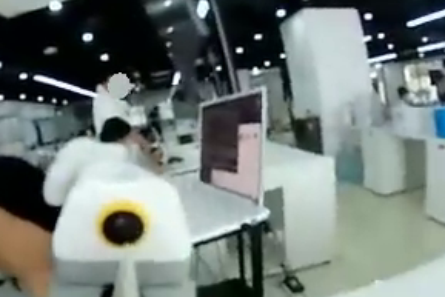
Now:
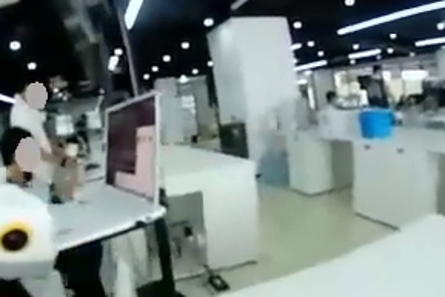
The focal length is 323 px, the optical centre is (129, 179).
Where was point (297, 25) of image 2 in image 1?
[368, 16]
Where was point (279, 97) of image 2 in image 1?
[353, 91]
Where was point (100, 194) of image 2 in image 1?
[195, 192]
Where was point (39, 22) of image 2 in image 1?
[110, 13]
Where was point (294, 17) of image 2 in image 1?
[365, 8]
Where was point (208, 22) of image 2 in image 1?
[281, 13]
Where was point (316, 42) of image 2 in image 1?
[386, 34]
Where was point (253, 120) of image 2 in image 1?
[327, 115]
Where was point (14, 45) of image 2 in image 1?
[87, 36]
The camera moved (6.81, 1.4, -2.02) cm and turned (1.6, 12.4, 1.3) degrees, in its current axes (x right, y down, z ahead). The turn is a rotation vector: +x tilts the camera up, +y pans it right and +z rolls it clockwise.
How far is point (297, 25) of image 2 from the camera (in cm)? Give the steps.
Match in image 1: (368, 16)
Lens distortion: too large to triangulate
Estimated depth ≈ 458.8 cm
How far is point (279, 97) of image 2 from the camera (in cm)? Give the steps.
Match in image 1: (353, 91)
Lens distortion: too large to triangulate
Estimated depth ≈ 420.6 cm
